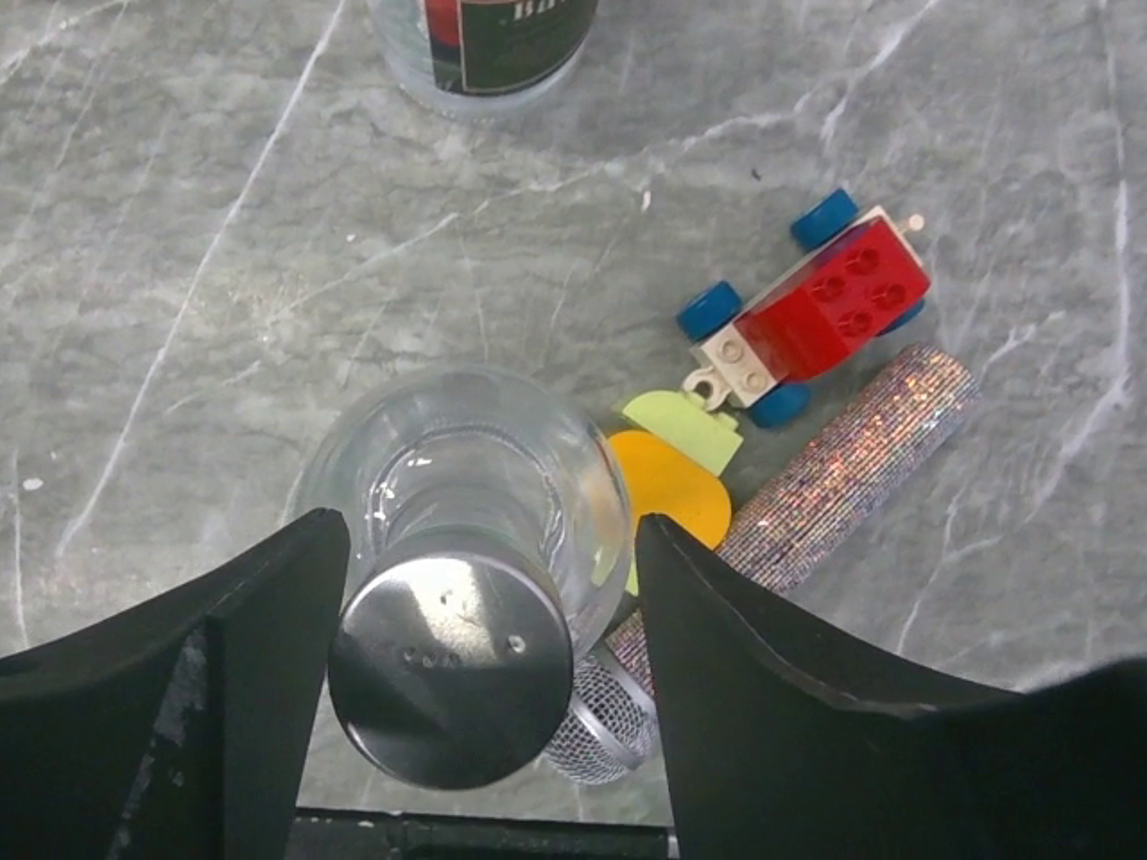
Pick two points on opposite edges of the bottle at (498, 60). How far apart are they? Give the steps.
Real span ≈ 7.7 cm
Opposite edges: (386, 60), (577, 60)
Span in the image = 577 - 386 = 191 px
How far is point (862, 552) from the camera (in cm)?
35.3
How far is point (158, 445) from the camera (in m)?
0.33
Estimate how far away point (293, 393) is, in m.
0.34
